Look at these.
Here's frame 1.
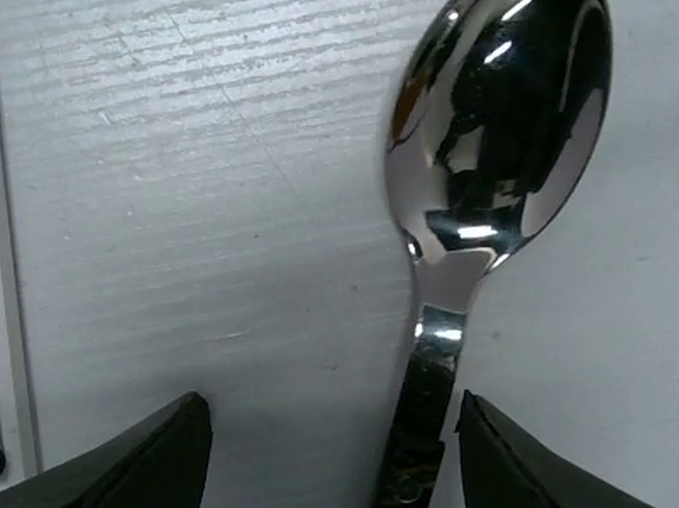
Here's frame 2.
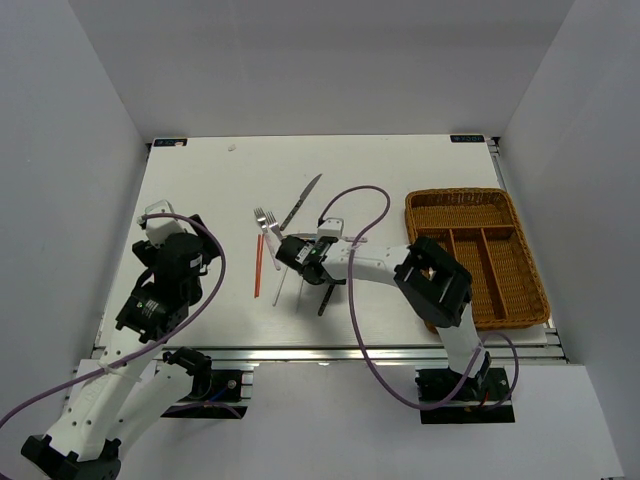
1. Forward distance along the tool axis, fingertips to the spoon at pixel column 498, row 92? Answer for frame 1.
0.034 m
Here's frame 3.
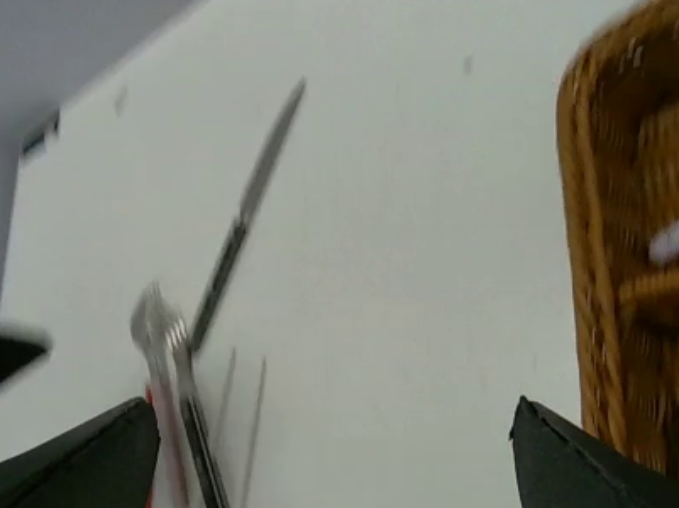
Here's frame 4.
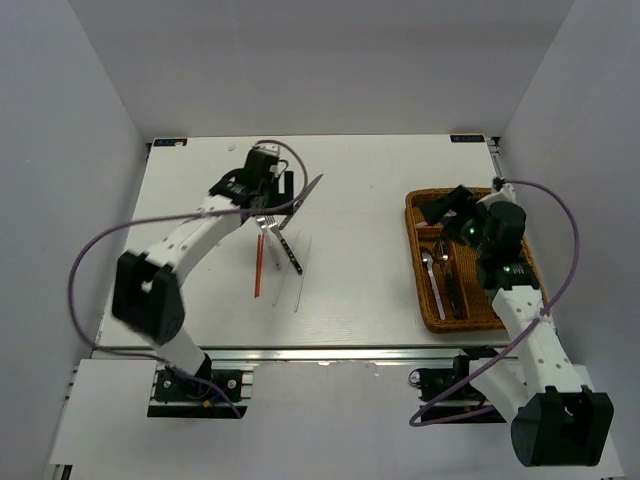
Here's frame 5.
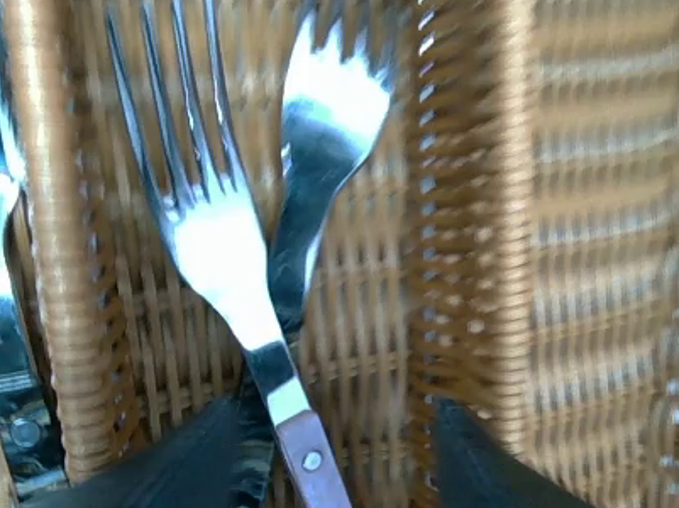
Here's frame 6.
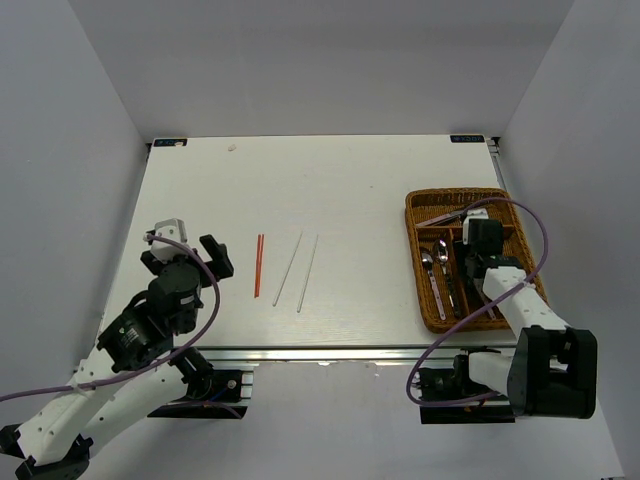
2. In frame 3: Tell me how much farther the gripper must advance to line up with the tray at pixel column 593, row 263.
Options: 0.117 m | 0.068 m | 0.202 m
0.117 m
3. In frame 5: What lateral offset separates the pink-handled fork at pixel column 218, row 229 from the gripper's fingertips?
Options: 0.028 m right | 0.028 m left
0.028 m left
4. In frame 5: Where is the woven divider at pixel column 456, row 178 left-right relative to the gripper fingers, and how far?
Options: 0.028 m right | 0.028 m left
0.028 m right
